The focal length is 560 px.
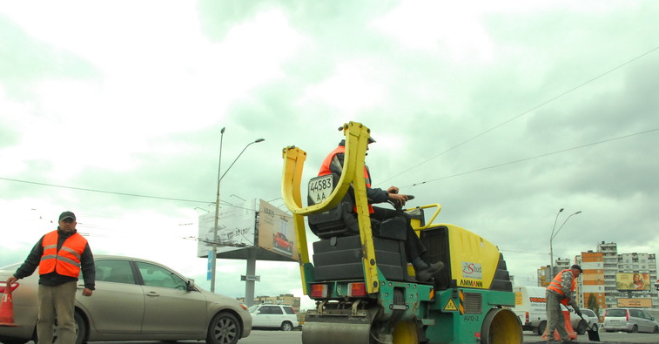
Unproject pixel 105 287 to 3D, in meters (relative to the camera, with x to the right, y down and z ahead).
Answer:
(-3.20, 1.66, 7.99)

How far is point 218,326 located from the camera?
30.3 feet

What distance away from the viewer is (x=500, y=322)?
6821 mm

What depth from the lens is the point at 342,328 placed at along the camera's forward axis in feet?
17.7

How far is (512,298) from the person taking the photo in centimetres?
699

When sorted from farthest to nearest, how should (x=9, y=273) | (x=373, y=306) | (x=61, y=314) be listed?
1. (x=9, y=273)
2. (x=61, y=314)
3. (x=373, y=306)

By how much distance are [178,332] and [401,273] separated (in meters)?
4.50

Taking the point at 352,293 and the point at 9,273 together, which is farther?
the point at 9,273

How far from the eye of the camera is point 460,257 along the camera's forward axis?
6.41 meters

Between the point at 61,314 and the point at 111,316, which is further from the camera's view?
the point at 111,316

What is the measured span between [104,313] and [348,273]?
13.9 feet

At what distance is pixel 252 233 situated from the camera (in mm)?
47400

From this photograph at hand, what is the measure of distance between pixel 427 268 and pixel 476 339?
1.02 metres

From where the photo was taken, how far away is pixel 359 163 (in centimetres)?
541

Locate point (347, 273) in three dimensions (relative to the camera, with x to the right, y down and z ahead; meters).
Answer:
(0.18, 1.00, 5.48)

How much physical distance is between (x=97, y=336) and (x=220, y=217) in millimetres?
43965

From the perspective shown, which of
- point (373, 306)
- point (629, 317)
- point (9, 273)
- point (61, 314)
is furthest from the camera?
point (629, 317)

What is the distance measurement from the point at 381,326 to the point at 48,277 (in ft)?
12.5

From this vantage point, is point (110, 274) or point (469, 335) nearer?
point (469, 335)

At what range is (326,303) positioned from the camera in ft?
19.3

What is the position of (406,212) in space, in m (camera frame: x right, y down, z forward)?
(0.86, 0.46, 6.21)

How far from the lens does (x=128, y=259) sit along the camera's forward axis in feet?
28.1

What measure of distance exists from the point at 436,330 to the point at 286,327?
25.7 meters
